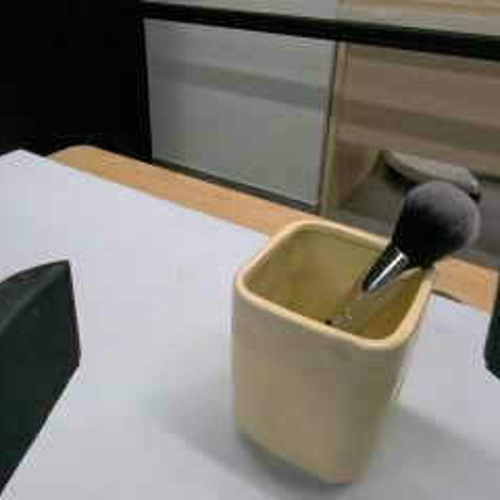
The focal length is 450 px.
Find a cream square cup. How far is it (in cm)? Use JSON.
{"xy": [319, 376], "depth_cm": 19.4}
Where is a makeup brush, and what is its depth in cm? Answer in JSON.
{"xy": [438, 221], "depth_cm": 20.3}
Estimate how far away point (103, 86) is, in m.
1.558
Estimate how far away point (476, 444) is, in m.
0.261
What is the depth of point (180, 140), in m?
1.857
